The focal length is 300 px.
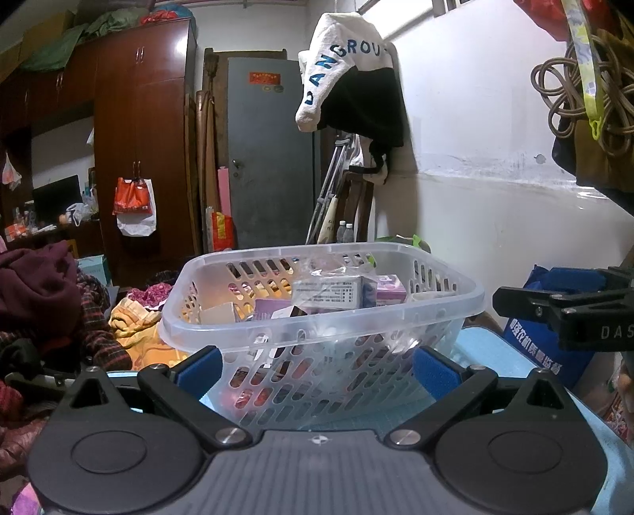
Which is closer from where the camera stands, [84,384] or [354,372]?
[84,384]

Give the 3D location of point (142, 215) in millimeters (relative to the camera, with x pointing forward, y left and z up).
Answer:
(1912, 1315, 499)

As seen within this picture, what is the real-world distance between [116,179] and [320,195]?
62.52 inches

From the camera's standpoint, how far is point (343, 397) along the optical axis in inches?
9.97

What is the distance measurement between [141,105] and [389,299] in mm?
2383

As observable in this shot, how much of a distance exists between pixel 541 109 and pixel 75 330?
1.432 m

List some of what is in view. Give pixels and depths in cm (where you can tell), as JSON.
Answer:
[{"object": "white wall", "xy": [495, 159], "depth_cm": 73.0}, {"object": "white printed box", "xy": [327, 291], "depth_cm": 24.0}, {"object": "clear slotted plastic basket", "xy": [452, 295]}]

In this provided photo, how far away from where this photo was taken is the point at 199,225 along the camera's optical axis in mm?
2308

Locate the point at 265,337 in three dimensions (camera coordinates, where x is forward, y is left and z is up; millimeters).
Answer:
(190, 34, -37)

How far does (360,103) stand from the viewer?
3.460ft

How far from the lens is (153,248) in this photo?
6.769 feet

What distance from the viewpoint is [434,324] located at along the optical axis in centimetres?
24.1

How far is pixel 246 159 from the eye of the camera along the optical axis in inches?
92.84

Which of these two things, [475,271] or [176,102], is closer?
[475,271]

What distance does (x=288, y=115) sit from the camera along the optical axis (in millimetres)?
2319

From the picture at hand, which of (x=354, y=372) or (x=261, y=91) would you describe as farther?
(x=261, y=91)

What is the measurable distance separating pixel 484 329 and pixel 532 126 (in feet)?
2.011

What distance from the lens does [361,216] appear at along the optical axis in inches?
62.43
